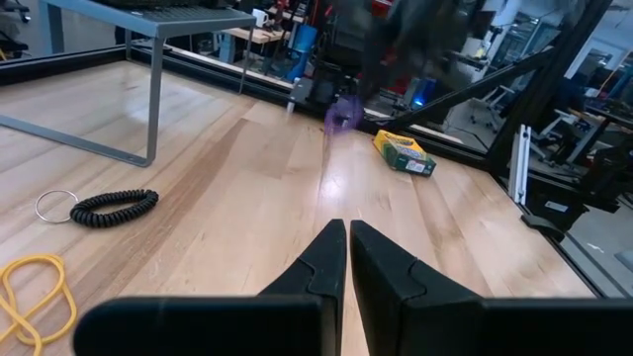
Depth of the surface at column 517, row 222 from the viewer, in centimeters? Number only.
47.0
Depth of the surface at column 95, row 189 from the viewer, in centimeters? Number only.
27.0
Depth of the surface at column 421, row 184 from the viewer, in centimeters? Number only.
48.3
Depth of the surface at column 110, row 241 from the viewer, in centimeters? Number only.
22.9
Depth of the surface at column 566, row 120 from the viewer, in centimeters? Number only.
375.8
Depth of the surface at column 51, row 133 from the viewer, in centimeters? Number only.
31.8
